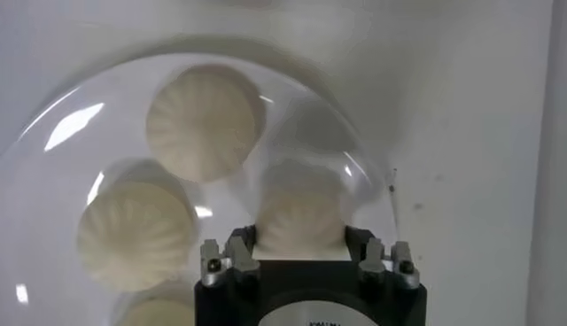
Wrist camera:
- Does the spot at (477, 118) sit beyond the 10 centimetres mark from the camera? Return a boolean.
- True
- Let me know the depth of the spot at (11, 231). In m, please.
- Around 0.206 metres
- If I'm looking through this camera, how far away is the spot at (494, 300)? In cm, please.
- Around 27.9 centimetres
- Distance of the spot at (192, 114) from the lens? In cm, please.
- Around 21.1 centimetres
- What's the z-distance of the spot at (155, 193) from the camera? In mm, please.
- Around 224 millimetres
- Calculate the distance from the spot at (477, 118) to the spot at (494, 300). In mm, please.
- Around 177 millimetres
